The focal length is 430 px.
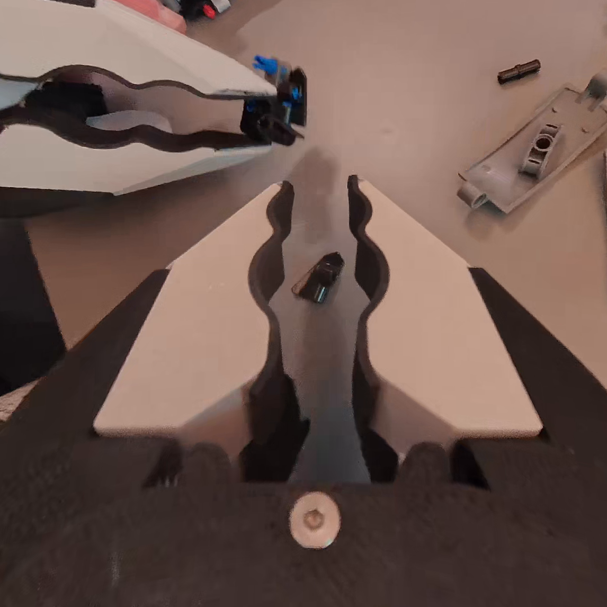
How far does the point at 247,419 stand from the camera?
7.6 cm

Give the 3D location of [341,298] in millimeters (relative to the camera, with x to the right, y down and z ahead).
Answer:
(15, -4, 168)

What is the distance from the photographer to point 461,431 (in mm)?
67

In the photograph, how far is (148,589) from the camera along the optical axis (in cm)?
5.1

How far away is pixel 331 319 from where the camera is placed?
16.8 centimetres

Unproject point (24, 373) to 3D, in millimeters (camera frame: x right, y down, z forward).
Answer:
(-238, 54, 395)

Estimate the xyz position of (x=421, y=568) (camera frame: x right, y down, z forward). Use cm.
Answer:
(1.3, 2.7, 5.1)

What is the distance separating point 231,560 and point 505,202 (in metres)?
0.143

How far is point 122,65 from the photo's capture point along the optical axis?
0.438 ft

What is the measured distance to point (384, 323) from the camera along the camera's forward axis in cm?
8.2

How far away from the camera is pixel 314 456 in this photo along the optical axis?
0.161m

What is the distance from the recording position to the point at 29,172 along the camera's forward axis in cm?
15.4

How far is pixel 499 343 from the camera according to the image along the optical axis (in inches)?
3.07

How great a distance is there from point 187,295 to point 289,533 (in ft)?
0.161
